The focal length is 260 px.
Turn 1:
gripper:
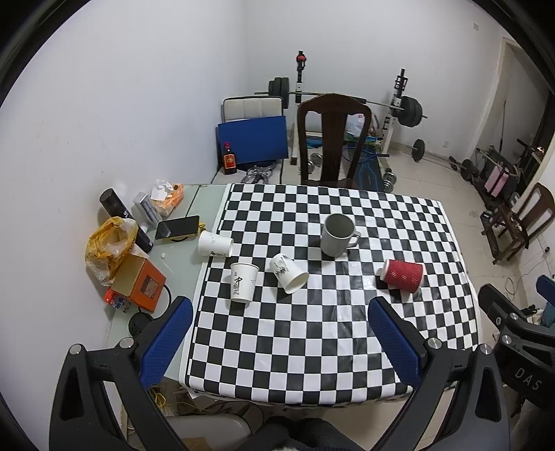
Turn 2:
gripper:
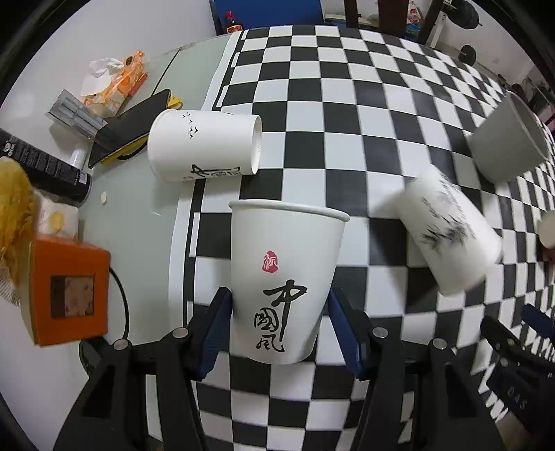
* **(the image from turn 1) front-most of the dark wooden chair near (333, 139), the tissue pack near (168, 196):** the tissue pack
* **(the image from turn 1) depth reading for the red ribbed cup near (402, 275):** 60.0cm
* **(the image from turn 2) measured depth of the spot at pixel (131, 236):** 19.7cm
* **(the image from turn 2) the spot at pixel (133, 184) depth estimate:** 21.2cm
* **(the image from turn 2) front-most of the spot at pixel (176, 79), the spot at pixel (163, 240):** the spot at pixel (163, 240)
